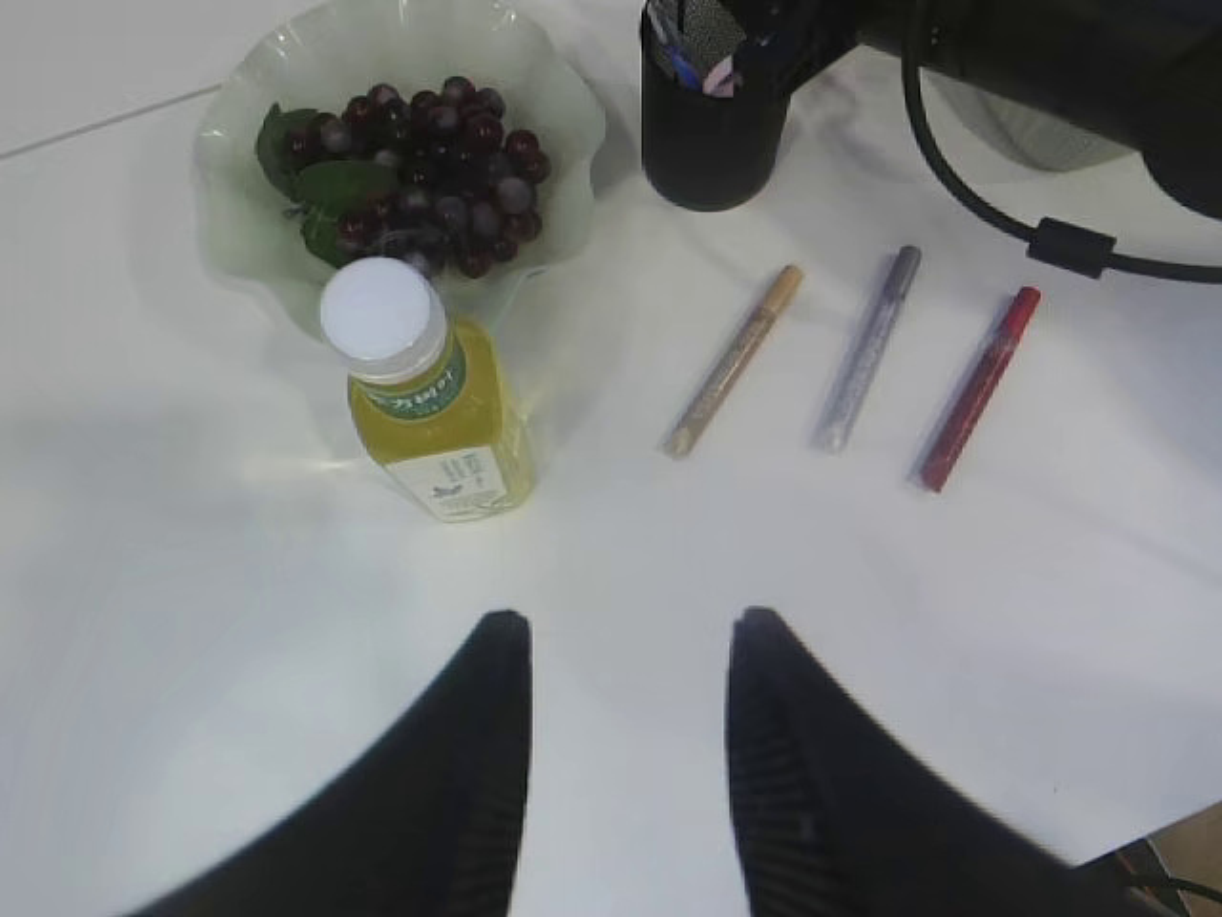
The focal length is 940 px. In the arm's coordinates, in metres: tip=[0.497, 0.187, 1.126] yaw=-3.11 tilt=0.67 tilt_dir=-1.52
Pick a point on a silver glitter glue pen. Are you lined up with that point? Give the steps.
Silver glitter glue pen: at (863, 362)
Going straight down, the gripper lands at: (630, 710)
Gap right in the picture ≈ 0.127 m
Gap up in the picture ≈ 0.182 m
Picture right, in the arm's axes = (cos(yaw), sin(yaw)) = (cos(-3.11), sin(-3.11)) = (-1.000, -0.032)
Picture up, in the arm's axes = (-sin(yaw), cos(yaw)) = (0.032, -1.000)
Move = gap right × picture right + gap up × picture up = 0.127 × (-1.000, -0.032) + 0.182 × (0.032, -1.000) = (-0.121, -0.186) m
New position = tip + move = (0.497, 0.187) + (-0.121, -0.186) = (0.376, 0.001) m
Distance to move = √((-0.121)² + (-0.186)²) = 0.222 m
Lined up (within 0.02 m)? 0.222 ≥ 0.02, so no
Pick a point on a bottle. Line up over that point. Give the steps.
Bottle: at (434, 419)
Going straight down, the gripper lands at: (630, 710)
Gap right in the picture ≈ -0.076 m
Gap up in the picture ≈ 0.105 m
Picture right, in the arm's axes = (cos(yaw), sin(yaw)) = (cos(-3.11), sin(-3.11)) = (-1.000, -0.032)
Picture up, in the arm's axes = (-sin(yaw), cos(yaw)) = (0.032, -1.000)
Move = gap right × picture right + gap up × picture up = -0.076 × (-1.000, -0.032) + 0.105 × (0.032, -1.000) = (0.079, -0.103) m
New position = tip + move = (0.497, 0.187) + (0.079, -0.103) = (0.576, 0.084) m
Distance to move = √(0.079² + (-0.103)²) = 0.130 m
Lined up before the move (within 0.02 m)? 0.130 ≥ 0.02, so no
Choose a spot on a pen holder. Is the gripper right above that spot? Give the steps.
Pen holder: at (707, 148)
Going straight down, the gripper lands at: (630, 710)
Gap right in the picture ≈ 0.040 m
Gap up in the picture ≈ 0.279 m
Picture right, in the arm's axes = (cos(yaw), sin(yaw)) = (cos(-3.11), sin(-3.11)) = (-1.000, -0.032)
Picture up, in the arm's axes = (-sin(yaw), cos(yaw)) = (0.032, -1.000)
Move = gap right × picture right + gap up × picture up = 0.040 × (-1.000, -0.032) + 0.279 × (0.032, -1.000) = (-0.031, -0.280) m
New position = tip + move = (0.497, 0.187) + (-0.031, -0.280) = (0.466, -0.093) m
Distance to move = √((-0.031)² + (-0.280)²) = 0.282 m
Lined up (within 0.02 m)? 0.282 ≥ 0.02, so no
